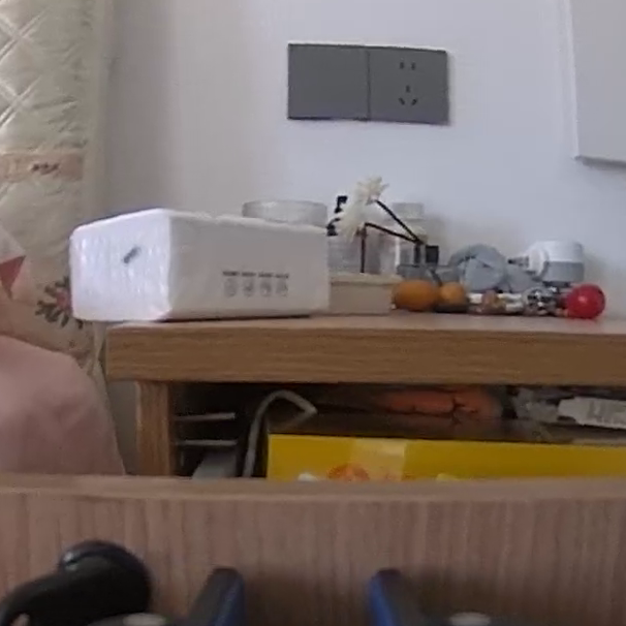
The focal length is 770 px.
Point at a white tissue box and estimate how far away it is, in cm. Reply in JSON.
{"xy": [141, 264], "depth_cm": 38.1}
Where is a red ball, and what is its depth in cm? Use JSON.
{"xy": [582, 302], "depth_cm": 56.8}
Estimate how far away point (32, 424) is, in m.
0.450
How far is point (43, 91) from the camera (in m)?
0.617
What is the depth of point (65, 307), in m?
0.650
